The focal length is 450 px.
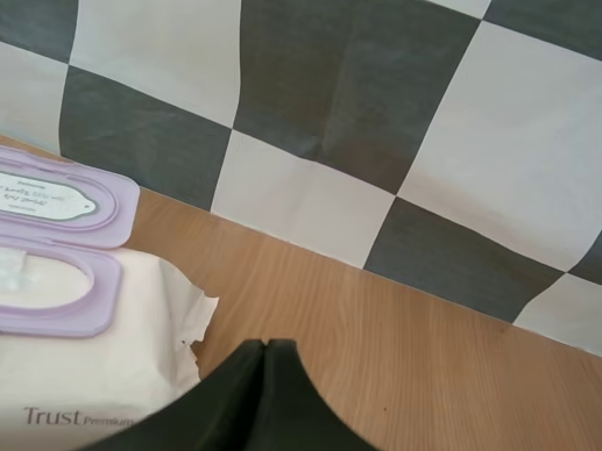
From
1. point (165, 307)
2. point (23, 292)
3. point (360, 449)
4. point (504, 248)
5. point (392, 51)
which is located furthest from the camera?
point (504, 248)

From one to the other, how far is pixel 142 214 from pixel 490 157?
294 mm

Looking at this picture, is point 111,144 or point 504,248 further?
point 111,144

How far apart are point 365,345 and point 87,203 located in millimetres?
219

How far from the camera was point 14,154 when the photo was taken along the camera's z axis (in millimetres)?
280

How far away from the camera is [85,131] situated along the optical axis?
1.405ft

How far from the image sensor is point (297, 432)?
67 mm

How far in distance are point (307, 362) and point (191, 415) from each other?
0.255 meters

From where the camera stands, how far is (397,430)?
291 millimetres

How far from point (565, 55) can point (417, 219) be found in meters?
0.165

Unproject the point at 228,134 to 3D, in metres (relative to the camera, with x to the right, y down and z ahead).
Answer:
(-0.063, -0.080, 0.402)

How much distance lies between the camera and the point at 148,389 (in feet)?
0.626

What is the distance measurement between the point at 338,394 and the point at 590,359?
27.7 cm

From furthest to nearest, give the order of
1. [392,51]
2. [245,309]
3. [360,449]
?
[245,309] > [392,51] > [360,449]

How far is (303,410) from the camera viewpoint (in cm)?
7.7

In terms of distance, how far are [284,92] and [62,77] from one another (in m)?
0.208

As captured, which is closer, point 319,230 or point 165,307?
point 165,307

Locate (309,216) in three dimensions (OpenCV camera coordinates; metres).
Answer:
(0.008, -0.008, 0.420)

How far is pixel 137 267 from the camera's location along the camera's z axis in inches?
9.67

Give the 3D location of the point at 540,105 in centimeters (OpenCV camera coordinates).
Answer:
(16.7, -8.4, 30.6)

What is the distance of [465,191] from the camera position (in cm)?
35.6

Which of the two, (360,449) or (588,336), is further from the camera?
(588,336)

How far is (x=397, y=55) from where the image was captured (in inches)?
12.06
